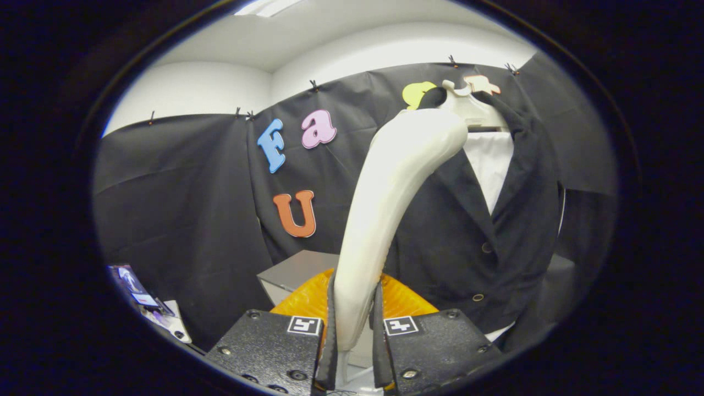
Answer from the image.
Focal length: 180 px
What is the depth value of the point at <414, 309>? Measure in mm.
73
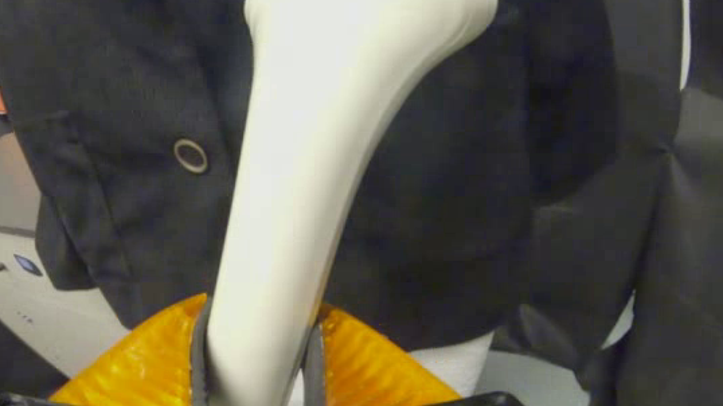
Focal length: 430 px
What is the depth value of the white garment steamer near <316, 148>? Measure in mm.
108
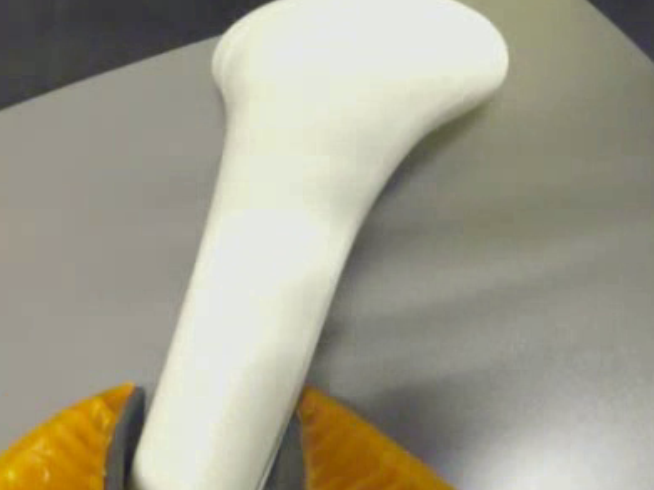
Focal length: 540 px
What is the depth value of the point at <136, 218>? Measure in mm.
171
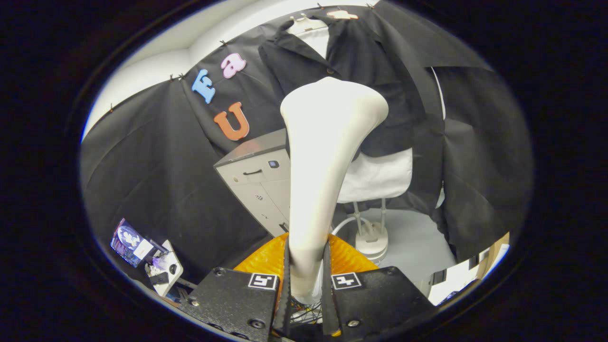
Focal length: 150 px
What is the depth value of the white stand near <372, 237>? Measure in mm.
855
